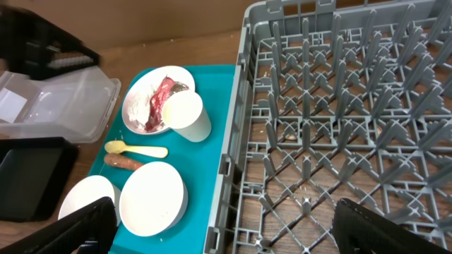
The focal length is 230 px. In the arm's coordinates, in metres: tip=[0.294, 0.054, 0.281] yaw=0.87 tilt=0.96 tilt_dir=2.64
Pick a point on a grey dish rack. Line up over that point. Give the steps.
Grey dish rack: pixel (340, 106)
Going straight down, the gripper lands at: (277, 240)
Offset right in the image ≈ 0.124 m
Offset up in the image ≈ 0.195 m
Image right, in the arm's axes = (cos(yaw), sin(yaw)) = (cos(0.87), sin(0.87)) = (0.645, 0.764)
Image up, in the arm's axes = (-sin(yaw), cos(yaw)) = (-0.764, 0.645)
Move = offset right × image right + offset up × image up = 0.124 × (0.645, 0.764) + 0.195 × (-0.764, 0.645) = (-0.069, 0.221) m
New position = tip + move = (0.294, 0.054) + (-0.069, 0.221) = (0.225, 0.275) m
Distance to move = √((-0.069)² + 0.221²) = 0.232 m
Lined up already (within 0.02 m)? 0.232 ≥ 0.02, so no
